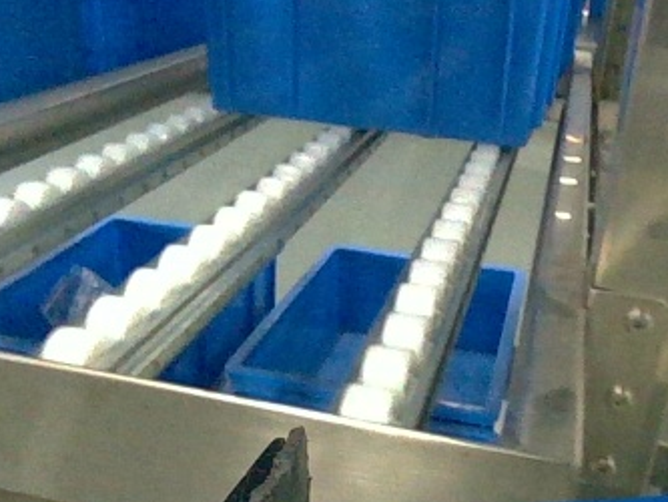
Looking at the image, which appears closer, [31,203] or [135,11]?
[31,203]

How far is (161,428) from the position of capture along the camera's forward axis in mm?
319

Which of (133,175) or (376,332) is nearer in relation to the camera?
(376,332)

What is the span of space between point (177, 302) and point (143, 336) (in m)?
0.040

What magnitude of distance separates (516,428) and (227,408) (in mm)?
109

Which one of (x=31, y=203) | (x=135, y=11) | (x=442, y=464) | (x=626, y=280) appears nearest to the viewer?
(x=442, y=464)

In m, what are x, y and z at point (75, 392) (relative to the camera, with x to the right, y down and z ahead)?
(-0.100, 0.056, 0.324)

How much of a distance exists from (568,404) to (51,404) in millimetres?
206

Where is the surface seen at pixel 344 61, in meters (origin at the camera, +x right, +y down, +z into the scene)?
(0.010, -0.172, 0.748)

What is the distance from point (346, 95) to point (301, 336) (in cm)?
56.6

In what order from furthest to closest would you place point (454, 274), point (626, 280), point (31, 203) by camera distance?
point (31, 203)
point (454, 274)
point (626, 280)

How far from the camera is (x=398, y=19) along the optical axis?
716 mm

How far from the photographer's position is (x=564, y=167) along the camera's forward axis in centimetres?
61.0

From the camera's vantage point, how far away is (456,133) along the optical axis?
2.433ft

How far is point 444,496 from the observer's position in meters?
0.296

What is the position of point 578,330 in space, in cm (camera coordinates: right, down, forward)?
(11.5, 3.7, 37.1)

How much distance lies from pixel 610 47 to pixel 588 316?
2.084ft

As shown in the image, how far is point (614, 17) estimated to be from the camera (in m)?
0.900

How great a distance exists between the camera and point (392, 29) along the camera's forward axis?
72.1 cm

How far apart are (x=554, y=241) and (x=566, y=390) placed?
15.9 centimetres

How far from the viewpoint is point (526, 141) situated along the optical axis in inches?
28.59

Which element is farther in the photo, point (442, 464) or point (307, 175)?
point (307, 175)

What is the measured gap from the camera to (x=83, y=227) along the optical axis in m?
0.619
